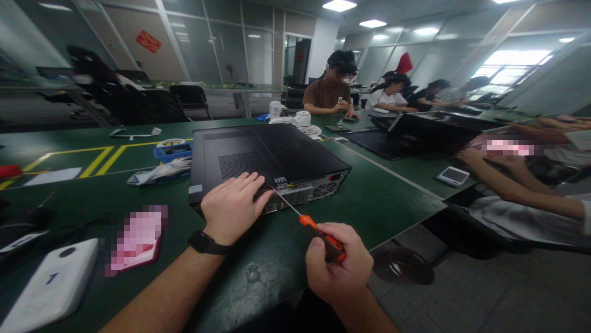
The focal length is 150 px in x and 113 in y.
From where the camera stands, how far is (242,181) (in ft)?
0.914

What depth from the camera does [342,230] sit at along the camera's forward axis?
180 millimetres

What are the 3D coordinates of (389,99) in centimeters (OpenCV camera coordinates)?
(123.5, -109.2, 179.6)

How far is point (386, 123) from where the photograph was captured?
1083 mm

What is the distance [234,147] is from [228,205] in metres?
0.254

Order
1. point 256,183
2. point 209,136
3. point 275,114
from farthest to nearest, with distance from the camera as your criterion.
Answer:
point 275,114 → point 209,136 → point 256,183

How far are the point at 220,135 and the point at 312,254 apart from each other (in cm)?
48.0

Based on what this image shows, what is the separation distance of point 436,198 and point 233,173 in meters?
0.653

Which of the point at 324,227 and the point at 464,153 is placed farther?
the point at 464,153

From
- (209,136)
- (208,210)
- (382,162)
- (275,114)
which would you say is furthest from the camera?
(275,114)

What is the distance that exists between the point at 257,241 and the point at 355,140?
826 millimetres

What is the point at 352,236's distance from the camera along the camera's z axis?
17.3 cm

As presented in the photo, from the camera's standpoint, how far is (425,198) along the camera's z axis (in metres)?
0.487

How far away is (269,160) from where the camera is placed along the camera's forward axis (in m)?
0.374

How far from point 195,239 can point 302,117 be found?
0.796 metres

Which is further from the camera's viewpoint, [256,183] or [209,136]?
[209,136]

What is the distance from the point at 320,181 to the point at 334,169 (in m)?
0.053

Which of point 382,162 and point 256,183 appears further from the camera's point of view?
point 382,162

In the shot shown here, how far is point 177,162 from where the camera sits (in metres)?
0.527

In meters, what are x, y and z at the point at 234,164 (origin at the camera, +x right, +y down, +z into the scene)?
(-0.130, -0.006, 0.349)

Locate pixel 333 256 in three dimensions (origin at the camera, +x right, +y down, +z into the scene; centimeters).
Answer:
(5.6, 14.7, 18.0)

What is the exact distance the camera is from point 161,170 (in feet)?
1.589

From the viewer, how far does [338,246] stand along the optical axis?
18.0cm
